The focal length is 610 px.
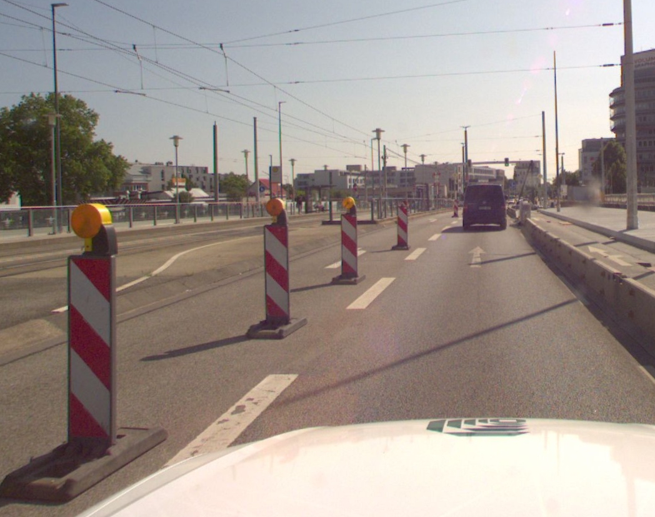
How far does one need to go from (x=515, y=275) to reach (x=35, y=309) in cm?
725

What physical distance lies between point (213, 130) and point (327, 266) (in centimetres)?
6250

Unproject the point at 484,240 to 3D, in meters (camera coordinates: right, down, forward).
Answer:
(5.20, -0.54, 19.22)

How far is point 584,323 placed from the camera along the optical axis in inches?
261

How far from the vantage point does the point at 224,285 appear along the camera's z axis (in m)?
11.0

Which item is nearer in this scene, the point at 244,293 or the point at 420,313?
the point at 420,313

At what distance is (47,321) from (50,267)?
6281 mm

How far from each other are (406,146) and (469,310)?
105ft

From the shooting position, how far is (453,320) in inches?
285

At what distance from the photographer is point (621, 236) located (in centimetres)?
1869

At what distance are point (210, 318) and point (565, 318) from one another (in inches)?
172

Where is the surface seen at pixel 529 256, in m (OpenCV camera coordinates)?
(4.88, 0.00, 13.93)

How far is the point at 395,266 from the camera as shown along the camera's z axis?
12880 mm

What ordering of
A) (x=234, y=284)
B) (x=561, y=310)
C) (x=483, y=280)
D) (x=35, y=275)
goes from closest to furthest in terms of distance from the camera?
(x=561, y=310), (x=483, y=280), (x=234, y=284), (x=35, y=275)

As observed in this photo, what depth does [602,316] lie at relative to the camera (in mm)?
6959

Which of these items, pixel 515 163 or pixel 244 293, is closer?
pixel 244 293

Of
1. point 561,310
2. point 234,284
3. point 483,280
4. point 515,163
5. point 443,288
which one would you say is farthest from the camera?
point 515,163

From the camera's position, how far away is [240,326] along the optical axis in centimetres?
758

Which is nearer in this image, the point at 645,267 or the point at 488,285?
the point at 488,285

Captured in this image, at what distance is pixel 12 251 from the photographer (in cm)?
1929

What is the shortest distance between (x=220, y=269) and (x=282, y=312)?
4.97m

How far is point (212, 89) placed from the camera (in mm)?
23294

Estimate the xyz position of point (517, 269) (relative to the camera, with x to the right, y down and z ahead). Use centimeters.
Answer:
(383, 25, 1170)
